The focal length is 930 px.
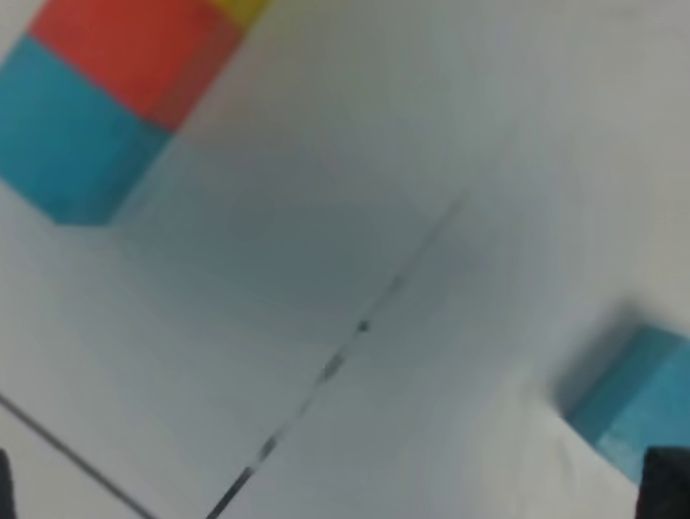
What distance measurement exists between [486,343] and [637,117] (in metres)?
0.088

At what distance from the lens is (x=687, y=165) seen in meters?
0.307

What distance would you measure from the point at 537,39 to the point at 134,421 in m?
0.187

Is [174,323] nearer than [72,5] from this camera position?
No

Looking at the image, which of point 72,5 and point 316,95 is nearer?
point 72,5

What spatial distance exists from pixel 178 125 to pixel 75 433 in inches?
4.45

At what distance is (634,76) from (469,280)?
0.084 metres

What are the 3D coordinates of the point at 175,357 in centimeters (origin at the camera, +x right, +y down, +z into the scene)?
(-5.8, 3.4, 32.0)

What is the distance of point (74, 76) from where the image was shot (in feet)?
0.877

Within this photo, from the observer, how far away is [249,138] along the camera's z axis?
1.034 ft

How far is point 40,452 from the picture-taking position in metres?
0.324

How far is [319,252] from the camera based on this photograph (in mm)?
315

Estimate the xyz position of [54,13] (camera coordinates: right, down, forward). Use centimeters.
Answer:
(-8.4, -7.1, 26.6)

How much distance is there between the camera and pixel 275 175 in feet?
1.034

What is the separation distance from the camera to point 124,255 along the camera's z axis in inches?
12.58

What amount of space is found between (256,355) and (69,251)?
0.075 m

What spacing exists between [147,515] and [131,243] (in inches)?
3.70

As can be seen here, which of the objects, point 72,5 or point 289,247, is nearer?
point 72,5

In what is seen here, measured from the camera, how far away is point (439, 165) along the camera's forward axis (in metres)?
0.312

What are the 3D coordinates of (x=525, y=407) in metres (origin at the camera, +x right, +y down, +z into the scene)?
(0.059, 0.049, 0.314)

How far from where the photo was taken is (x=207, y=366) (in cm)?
31.9
